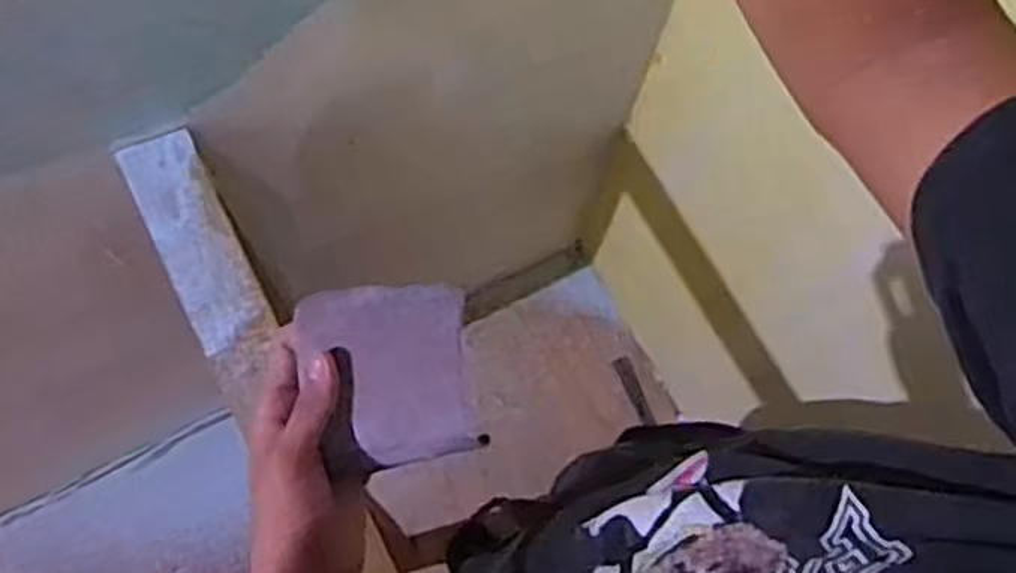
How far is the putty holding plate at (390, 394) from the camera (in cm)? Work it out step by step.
Opposite edges: (372, 285), (403, 466)
Physical span: about 9.5 cm
Apparent span = sqrt((403 - 372)^2 + (466 - 285)^2) = 184 px
Focal length: about 950 px
Depth = focal length * physical span / apparent span = 950 * 9.5 / 184 = 49.0 cm
